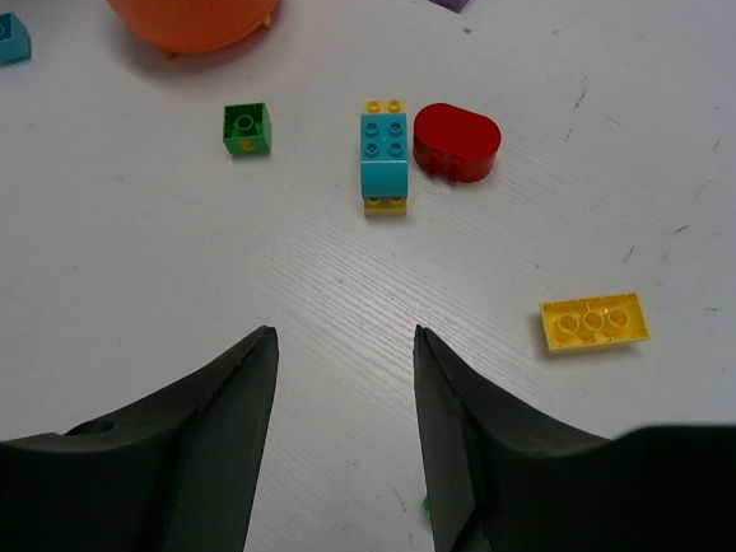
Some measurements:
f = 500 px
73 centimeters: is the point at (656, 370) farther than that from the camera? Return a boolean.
False

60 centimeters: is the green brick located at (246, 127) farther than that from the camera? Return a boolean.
False

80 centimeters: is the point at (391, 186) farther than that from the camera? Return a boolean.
False

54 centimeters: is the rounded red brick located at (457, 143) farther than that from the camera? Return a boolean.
False

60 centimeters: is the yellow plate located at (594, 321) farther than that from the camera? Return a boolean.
False

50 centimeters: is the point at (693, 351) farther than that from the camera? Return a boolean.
False

